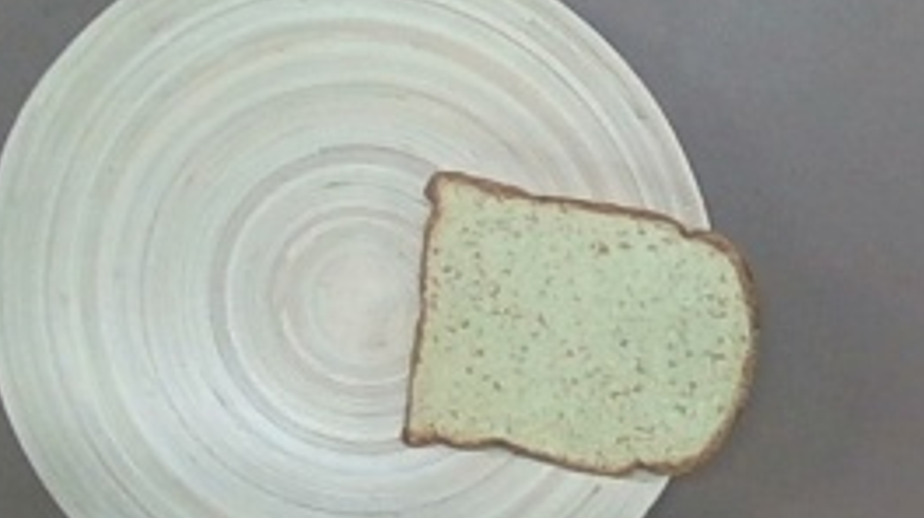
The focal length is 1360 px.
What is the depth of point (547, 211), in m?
0.553
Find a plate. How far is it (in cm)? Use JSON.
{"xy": [204, 236], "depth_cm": 57.2}
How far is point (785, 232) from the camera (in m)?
0.599
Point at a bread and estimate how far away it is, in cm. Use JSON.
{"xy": [586, 330], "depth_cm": 55.6}
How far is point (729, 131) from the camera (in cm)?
59.1
